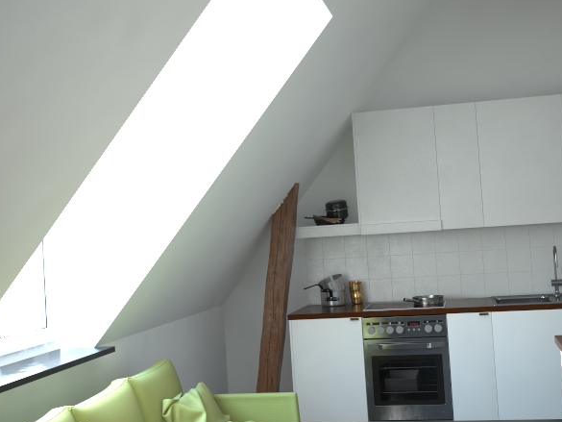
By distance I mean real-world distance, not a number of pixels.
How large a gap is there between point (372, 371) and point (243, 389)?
1390 millimetres

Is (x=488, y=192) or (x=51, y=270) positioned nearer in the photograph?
(x=51, y=270)

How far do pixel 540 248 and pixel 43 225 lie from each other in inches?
175

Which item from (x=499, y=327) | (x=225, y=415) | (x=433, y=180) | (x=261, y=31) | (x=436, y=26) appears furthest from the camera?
(x=436, y=26)

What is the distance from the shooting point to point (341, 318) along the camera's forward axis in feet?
19.8

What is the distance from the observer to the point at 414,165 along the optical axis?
622 cm

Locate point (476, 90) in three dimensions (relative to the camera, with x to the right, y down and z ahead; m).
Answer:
(1.52, -0.93, 6.59)

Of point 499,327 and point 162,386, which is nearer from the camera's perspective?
point 162,386

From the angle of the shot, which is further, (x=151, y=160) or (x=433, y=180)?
(x=433, y=180)

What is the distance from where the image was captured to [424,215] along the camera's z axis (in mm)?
6202

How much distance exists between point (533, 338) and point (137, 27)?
13.2 ft

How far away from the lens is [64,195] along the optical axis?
3.01 metres

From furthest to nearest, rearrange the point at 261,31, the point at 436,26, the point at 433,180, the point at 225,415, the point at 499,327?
the point at 436,26, the point at 433,180, the point at 499,327, the point at 225,415, the point at 261,31

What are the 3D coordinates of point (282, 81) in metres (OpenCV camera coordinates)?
(0.01, -0.67, 4.38)

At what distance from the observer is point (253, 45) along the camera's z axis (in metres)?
4.42

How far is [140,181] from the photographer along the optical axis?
4.54 metres

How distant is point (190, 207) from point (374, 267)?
260 cm

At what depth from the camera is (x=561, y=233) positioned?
6.43 meters

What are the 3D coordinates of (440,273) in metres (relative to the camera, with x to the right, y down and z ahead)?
(1.24, 0.48, 6.63)

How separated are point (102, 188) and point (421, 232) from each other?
2934 millimetres

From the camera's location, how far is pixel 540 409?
5.74 metres

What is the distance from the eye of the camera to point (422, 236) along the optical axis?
6.66 metres

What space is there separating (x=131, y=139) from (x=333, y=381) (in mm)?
2469
